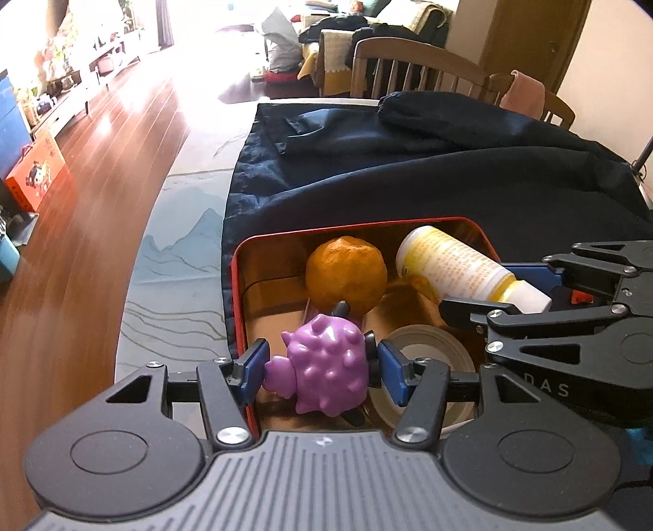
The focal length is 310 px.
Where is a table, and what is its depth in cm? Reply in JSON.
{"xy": [180, 262], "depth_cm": 24.9}
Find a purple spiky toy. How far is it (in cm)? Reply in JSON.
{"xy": [327, 368], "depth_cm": 13.0}
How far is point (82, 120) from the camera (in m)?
1.859
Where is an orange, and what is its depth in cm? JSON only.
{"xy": [347, 274], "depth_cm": 18.2}
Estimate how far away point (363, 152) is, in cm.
34.9
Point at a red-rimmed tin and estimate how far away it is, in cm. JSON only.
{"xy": [355, 227], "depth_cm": 20.4}
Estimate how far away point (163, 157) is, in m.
1.578
